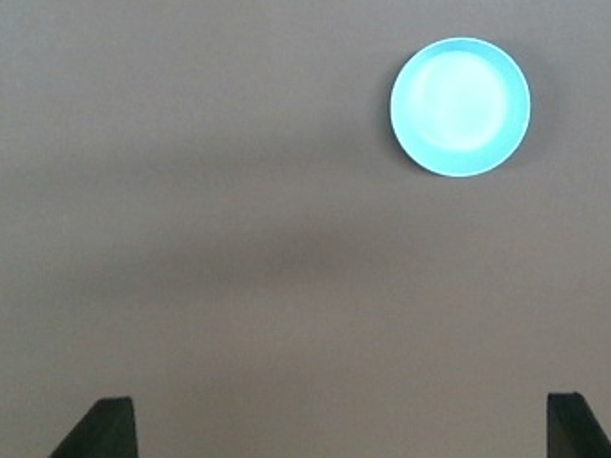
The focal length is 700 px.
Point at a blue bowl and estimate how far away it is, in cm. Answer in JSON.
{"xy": [462, 105], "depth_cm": 63.0}
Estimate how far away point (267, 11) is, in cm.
62.8
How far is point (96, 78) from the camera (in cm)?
64.4
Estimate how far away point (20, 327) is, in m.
0.693
